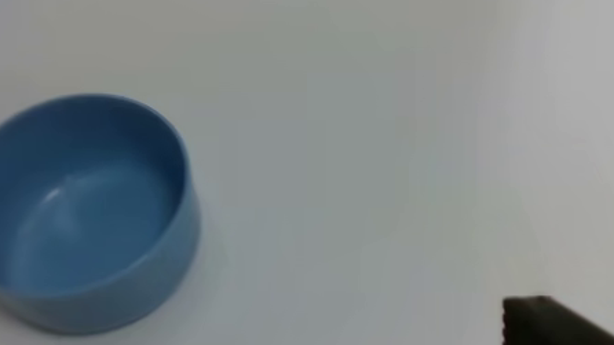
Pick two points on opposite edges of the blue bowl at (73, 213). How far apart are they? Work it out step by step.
Physical size: about 11.3 cm
Opposite edges: (37, 104), (112, 328)
Size in the image = sqrt((112 - 37)^2 + (328 - 104)^2) = 236 px
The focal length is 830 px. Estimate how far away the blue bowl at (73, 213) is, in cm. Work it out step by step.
Distance from the camera = focal length * physical size / size in the image = 830 * 11.3 / 236 = 39.7 cm
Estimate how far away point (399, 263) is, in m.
0.382
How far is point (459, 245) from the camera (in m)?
0.386
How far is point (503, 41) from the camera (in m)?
0.473
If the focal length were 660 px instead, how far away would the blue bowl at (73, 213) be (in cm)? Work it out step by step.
Distance from the camera = focal length * physical size / size in the image = 660 * 11.3 / 236 = 31.6 cm
